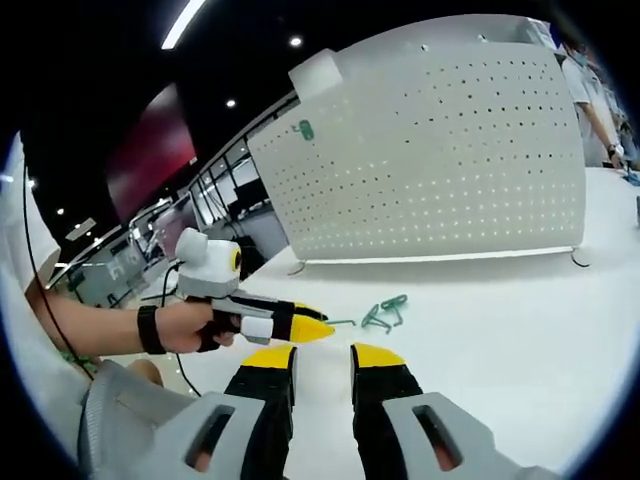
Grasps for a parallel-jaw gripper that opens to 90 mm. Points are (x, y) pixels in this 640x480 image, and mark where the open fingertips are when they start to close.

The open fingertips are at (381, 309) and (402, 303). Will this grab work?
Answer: No

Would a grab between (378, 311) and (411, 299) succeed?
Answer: No

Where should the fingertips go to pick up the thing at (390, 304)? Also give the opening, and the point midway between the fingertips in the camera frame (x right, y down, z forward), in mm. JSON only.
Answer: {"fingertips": [[388, 320], [400, 292]], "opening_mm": 64, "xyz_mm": [113, 91, 312]}

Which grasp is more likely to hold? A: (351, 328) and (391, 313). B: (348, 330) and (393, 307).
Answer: A

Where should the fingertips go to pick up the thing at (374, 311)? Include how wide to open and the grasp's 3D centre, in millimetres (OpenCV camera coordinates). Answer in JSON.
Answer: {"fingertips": [[364, 339], [377, 301]], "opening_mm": 80, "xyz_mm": [74, 110, 306]}

